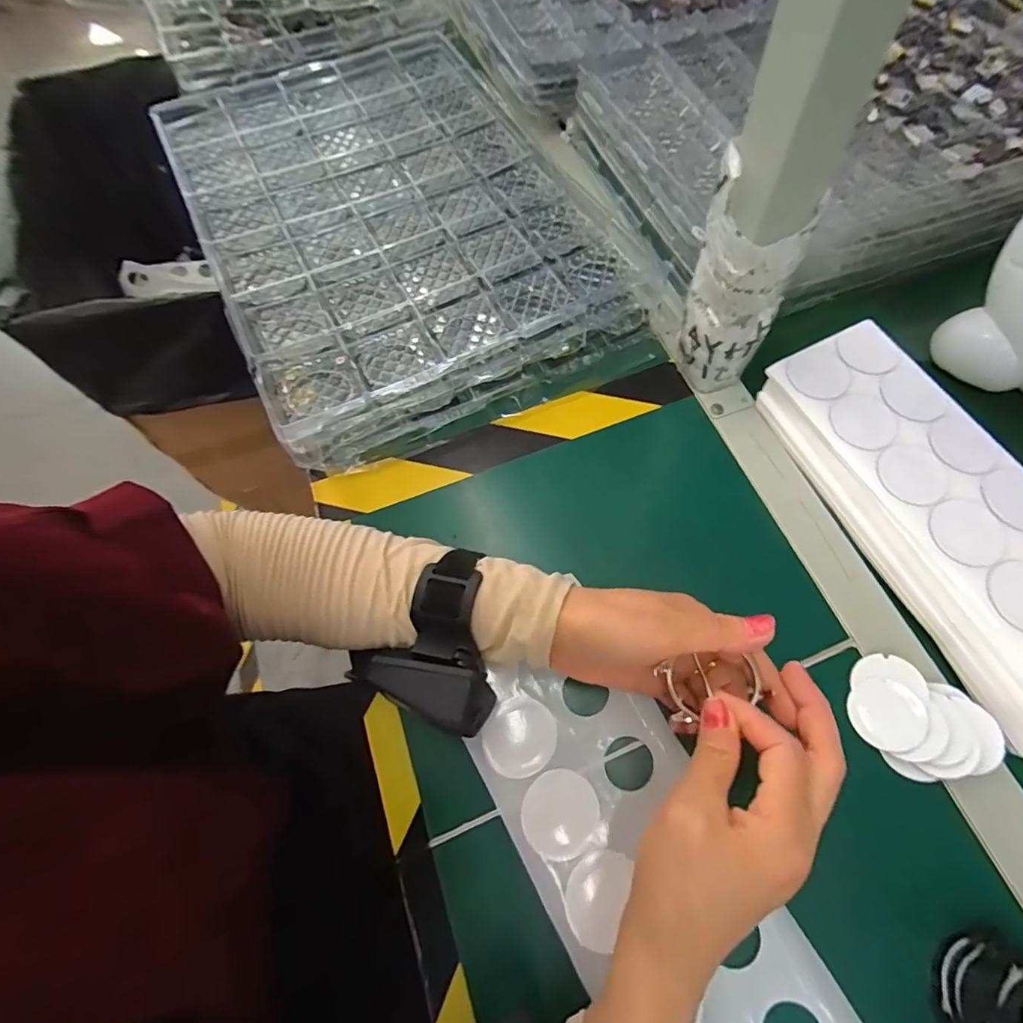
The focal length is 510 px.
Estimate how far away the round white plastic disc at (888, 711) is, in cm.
30.3
